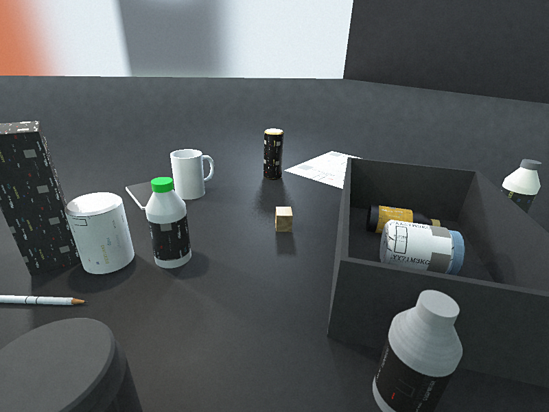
### Depth to the block at 283,219, please. Measure in cm. Digits only.
56.3

### From this vantage point, how far off is the mug at 189,173? Measure in cm. Digits only.
66.1

### So which is further, the can at 273,154 or the jar at 422,247?
can

### How much distance separates the camera from the spot at 451,272? Measure in cm. Digits only.
43.5

